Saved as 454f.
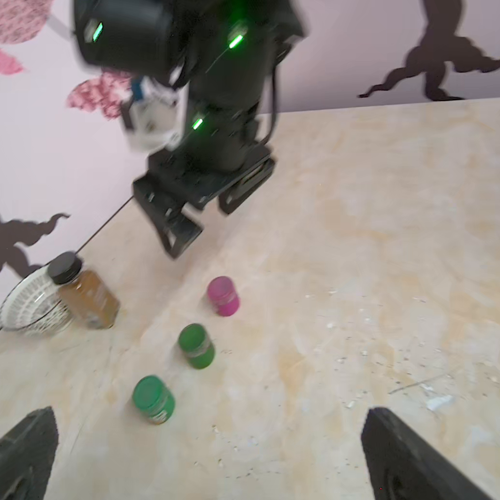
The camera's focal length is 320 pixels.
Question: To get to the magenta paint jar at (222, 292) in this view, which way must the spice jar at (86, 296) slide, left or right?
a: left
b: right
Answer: b

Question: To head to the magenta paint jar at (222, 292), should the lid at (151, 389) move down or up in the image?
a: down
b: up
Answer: b

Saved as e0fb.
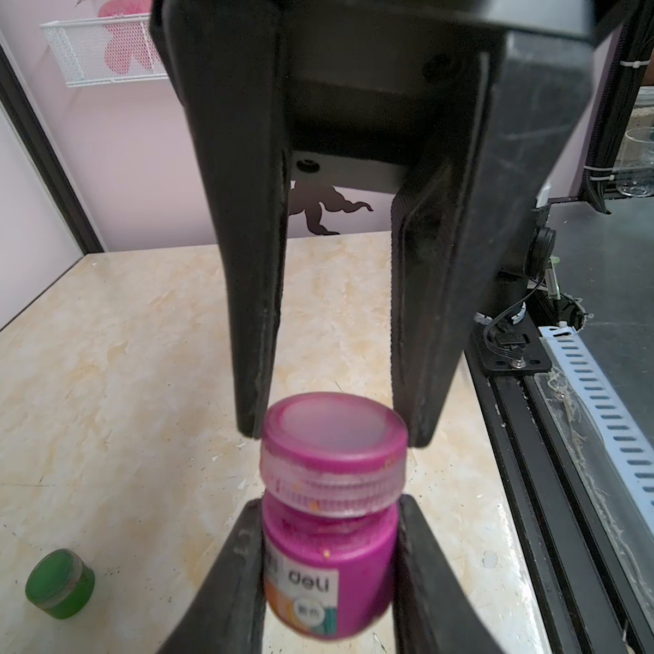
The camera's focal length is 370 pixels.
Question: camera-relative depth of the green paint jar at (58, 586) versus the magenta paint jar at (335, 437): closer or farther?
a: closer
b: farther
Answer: b

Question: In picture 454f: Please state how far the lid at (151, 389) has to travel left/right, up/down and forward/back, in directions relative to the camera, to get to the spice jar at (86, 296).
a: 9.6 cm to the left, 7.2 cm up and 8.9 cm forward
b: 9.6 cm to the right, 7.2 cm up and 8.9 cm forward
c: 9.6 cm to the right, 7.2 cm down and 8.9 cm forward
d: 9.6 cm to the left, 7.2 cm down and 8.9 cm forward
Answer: a

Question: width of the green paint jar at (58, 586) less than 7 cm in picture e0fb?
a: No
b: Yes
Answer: b

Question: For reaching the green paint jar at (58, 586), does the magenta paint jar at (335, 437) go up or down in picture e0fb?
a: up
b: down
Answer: b

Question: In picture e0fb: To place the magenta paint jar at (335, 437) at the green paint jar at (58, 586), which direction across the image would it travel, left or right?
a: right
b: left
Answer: b

